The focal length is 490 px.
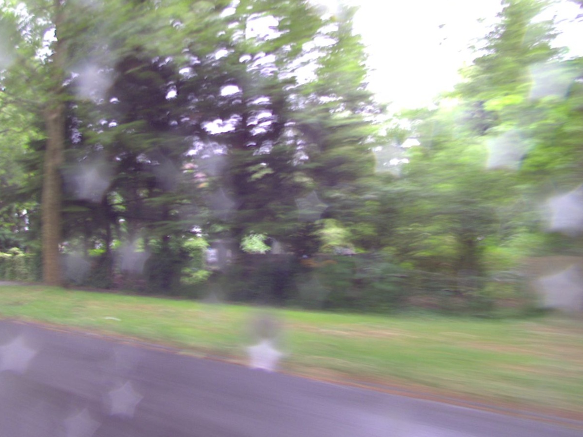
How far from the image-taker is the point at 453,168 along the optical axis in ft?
50.2

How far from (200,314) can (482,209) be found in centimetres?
890

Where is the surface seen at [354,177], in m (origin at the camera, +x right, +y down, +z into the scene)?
(2.05, -1.32, 16.92)

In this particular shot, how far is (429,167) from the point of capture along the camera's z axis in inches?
613

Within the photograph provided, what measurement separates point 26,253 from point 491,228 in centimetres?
2481

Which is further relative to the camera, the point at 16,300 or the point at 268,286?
the point at 268,286

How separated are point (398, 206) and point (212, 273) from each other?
23.6ft

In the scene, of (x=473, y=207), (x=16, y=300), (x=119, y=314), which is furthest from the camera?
(x=473, y=207)

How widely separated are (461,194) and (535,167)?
4106 millimetres

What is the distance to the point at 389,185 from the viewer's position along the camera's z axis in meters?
17.5

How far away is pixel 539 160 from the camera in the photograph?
1686cm

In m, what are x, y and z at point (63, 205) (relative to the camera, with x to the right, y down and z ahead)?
(-7.90, -0.49, 16.09)

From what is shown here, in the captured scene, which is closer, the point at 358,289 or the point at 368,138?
the point at 358,289

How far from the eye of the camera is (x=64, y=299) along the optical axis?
39.0 ft

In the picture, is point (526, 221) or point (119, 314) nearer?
point (119, 314)

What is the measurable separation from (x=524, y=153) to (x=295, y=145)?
7.32m

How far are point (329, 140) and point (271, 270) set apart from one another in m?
4.80

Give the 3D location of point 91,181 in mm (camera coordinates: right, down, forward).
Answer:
(-7128, -1301, 16685)

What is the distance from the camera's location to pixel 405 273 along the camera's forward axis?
14.8 meters

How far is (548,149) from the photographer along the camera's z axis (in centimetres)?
1692

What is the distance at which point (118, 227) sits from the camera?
2571 centimetres

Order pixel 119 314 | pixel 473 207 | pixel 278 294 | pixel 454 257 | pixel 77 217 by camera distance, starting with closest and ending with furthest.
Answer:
pixel 119 314 < pixel 473 207 < pixel 278 294 < pixel 77 217 < pixel 454 257

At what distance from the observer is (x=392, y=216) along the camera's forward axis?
16.2m
